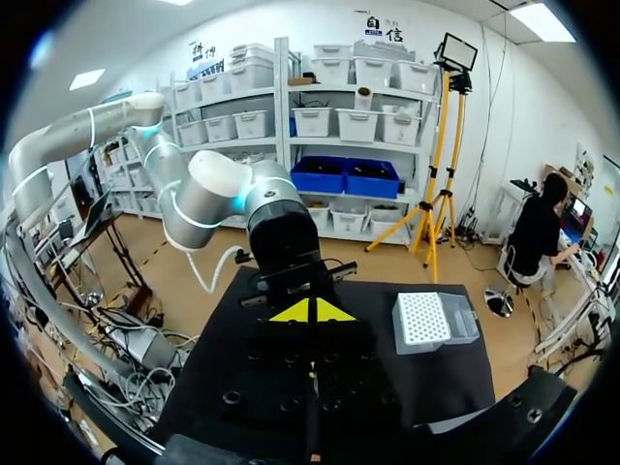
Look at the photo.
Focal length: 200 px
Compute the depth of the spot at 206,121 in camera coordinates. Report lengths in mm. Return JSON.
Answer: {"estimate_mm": 1503}
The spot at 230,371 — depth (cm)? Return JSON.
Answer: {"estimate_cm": 31.1}
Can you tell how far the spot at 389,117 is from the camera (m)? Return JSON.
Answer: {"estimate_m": 1.213}
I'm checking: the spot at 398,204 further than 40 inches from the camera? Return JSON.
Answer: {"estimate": true}
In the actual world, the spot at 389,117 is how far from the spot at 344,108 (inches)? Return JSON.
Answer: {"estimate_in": 22.6}
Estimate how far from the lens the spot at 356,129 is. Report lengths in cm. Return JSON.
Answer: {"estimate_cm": 127.4}
